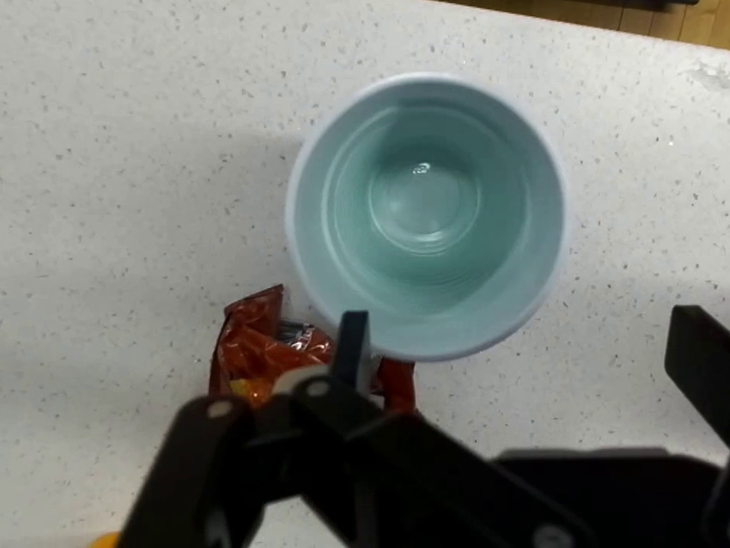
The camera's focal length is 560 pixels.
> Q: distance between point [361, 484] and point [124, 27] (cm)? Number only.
29.4
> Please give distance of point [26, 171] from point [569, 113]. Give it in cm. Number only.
29.8
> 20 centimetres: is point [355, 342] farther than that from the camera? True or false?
False.
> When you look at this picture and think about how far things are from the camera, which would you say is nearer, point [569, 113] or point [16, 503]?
point [569, 113]
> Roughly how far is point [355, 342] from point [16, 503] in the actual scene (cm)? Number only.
33.6
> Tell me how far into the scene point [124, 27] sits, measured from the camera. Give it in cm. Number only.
30.5
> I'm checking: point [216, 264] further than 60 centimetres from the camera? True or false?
False.
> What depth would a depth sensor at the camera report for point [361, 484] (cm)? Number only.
9.6
